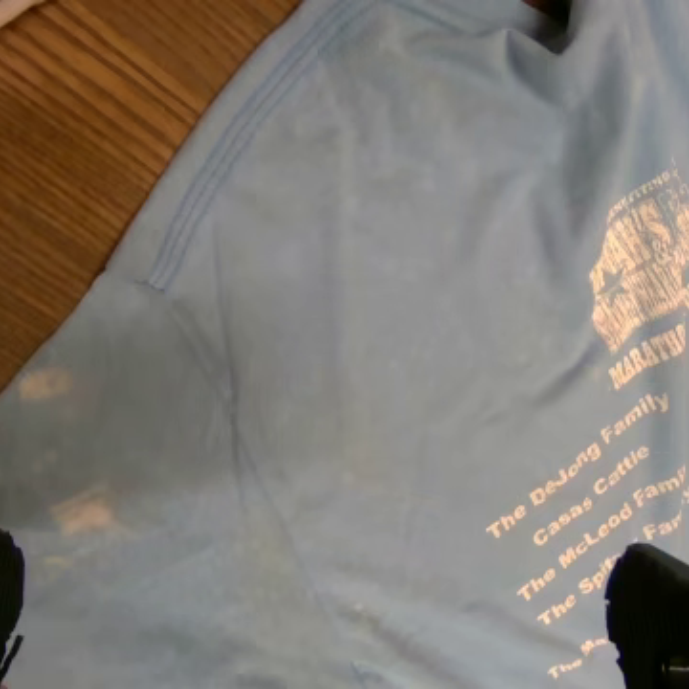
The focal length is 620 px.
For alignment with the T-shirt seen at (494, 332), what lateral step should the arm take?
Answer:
right: 3.1 in
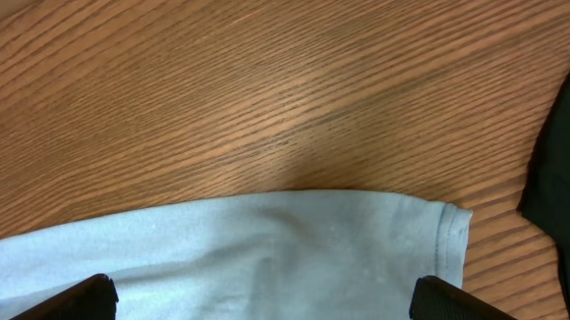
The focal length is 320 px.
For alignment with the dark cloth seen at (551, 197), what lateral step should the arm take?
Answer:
right: 6.9 in
